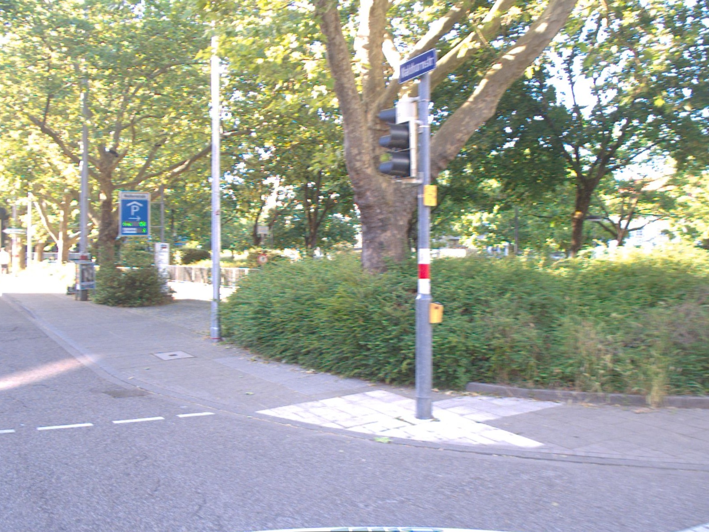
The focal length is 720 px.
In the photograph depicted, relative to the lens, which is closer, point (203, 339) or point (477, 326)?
point (477, 326)

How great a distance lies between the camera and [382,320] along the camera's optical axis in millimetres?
8974

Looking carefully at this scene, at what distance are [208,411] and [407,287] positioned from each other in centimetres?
319

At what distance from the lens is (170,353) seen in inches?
483

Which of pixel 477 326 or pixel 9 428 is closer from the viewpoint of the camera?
pixel 9 428

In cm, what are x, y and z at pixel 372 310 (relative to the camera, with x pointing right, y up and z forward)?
(23, -54, 916)

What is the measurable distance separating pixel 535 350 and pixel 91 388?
5.60 metres

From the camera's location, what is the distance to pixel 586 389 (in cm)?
794

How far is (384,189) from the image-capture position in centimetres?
1012

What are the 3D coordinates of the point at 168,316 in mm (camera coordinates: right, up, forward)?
(-4954, -1272, 19002)

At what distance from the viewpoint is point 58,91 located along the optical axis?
66.4 ft

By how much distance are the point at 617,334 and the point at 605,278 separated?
251cm

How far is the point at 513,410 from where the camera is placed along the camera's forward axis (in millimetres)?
7538

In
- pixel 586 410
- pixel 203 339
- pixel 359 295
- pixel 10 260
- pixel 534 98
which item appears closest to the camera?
pixel 586 410

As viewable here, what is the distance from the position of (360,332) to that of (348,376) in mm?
616

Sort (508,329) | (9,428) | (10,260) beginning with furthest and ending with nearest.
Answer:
(10,260) → (508,329) → (9,428)

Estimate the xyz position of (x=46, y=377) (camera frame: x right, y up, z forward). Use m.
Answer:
(-4.29, -1.47, 9.95)

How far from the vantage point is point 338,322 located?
31.4 feet

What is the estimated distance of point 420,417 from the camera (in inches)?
289

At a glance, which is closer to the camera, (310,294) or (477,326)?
(477,326)

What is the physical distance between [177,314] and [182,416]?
41.5 feet

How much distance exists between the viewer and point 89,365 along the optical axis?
11.3m

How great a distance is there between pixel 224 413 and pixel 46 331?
10097 mm
